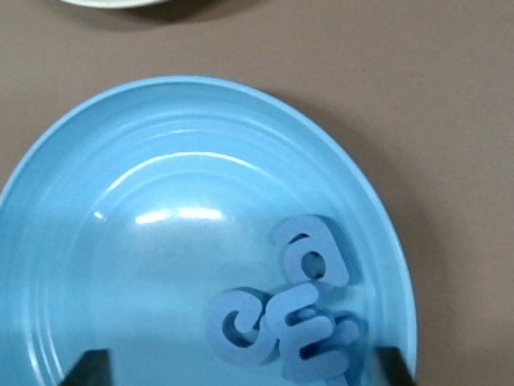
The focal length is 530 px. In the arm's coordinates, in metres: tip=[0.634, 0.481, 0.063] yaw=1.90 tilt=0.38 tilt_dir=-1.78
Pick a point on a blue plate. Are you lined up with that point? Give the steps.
Blue plate: pixel (140, 212)
Where the gripper would land: (288, 329)
Offset right in the picture ≈ -0.080 m
Offset up in the picture ≈ 0.047 m
Picture right, in the arm's axes = (cos(yaw), sin(yaw)) = (cos(1.90), sin(1.90)) = (-0.323, 0.946)
Picture up, in the arm's axes = (-sin(yaw), cos(yaw)) = (-0.946, -0.323)
Move = offset right × picture right + offset up × picture up = -0.080 × (-0.323, 0.946) + 0.047 × (-0.946, -0.323) = (-0.019, -0.091) m
Goal = tip + move = (0.634, 0.481) + (-0.019, -0.091) = (0.615, 0.390) m
Length of the move = √((-0.019)² + (-0.091)²) = 0.093 m
Lined up (within 0.02 m)? 0.093 ≥ 0.02, so no
